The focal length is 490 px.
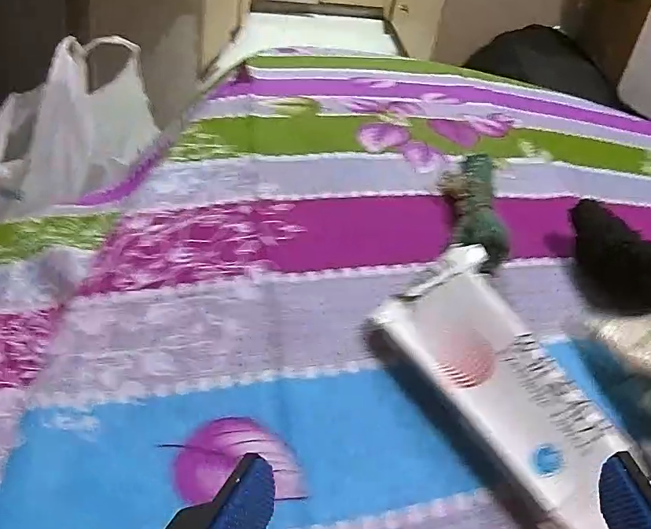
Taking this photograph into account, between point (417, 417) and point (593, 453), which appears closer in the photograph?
point (593, 453)

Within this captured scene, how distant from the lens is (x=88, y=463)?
0.157 metres

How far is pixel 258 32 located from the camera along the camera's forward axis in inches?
94.64

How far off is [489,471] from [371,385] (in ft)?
0.191

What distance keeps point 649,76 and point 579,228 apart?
1522mm

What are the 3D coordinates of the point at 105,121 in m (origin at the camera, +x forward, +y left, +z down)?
(0.671, 0.347, -0.224)

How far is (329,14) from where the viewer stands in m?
2.811

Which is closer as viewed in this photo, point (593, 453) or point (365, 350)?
point (593, 453)

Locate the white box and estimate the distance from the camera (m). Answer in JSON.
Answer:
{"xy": [493, 397], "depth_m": 0.166}

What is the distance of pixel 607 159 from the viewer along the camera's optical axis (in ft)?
1.250

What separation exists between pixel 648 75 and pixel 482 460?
1.662m

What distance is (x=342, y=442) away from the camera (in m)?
0.170

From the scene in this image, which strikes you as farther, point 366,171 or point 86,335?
point 366,171

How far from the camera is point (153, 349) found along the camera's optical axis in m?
0.198

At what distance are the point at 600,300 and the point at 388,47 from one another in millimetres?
2418

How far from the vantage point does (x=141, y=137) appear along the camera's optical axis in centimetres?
71.6

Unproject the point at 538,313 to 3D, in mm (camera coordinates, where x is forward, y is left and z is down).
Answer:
(225, -107, 23)

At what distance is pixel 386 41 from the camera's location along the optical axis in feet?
7.957
